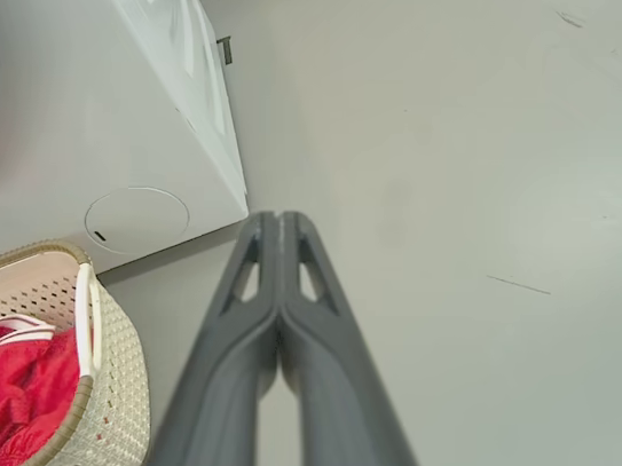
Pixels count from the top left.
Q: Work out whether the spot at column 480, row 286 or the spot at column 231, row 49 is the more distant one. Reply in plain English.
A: The spot at column 231, row 49 is the more distant one.
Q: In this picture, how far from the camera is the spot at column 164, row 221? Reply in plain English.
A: The depth is 58 cm.
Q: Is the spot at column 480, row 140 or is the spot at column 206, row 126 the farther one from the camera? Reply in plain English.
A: The spot at column 480, row 140, it's more distant.
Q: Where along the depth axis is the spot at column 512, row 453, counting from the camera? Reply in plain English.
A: It's about 45 cm away.
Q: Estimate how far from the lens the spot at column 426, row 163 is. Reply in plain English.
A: About 63 cm from the camera.
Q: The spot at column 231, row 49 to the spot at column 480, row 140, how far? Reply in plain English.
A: Roughly 43 cm in a straight line.
